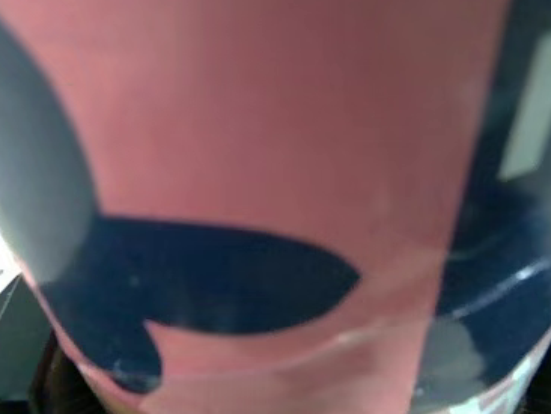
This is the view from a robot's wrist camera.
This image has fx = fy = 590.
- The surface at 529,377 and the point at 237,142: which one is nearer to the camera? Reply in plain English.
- The point at 237,142 is nearer.
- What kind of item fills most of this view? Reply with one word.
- Packaging
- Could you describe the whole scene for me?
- A curved, shiny pink surface with dark navy shapes printed on it takes up nearly the whole frame. One navy shape has a pointed, leaf-like tip, and a dark band with a pale mark runs down the right side. Small bits of a dark background show at the lower corners, and the image is rather blurry.
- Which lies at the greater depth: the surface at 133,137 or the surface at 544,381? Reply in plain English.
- The surface at 544,381, by depth.
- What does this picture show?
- It shows a blurry close-up of a glossy pink surface with navy blue printed shapes, which looks like part of a package or container.
